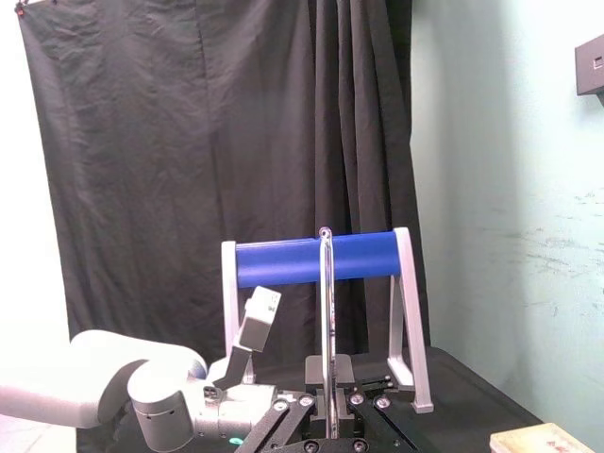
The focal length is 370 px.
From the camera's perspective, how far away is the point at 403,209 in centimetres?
93.1

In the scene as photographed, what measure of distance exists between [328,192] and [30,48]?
126.9 centimetres

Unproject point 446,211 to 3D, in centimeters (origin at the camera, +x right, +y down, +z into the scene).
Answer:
(46.6, -6.8, 122.6)

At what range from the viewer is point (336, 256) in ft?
1.929

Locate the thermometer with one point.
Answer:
[326, 320]

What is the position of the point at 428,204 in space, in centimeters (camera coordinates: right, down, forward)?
(44.4, -10.2, 134.0)

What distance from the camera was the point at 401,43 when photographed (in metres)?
1.077

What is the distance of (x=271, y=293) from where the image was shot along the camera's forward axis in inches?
13.08

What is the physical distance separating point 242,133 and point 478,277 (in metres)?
0.884

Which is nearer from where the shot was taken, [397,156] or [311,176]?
[397,156]

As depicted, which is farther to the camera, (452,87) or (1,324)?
(1,324)

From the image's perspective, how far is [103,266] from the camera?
55.59 inches

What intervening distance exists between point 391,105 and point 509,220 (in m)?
0.415

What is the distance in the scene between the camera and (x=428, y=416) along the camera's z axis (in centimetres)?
55.5

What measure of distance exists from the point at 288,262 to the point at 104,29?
1.290m

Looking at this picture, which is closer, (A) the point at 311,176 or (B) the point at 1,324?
(A) the point at 311,176

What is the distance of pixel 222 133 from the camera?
4.195 feet

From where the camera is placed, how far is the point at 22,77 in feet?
4.570
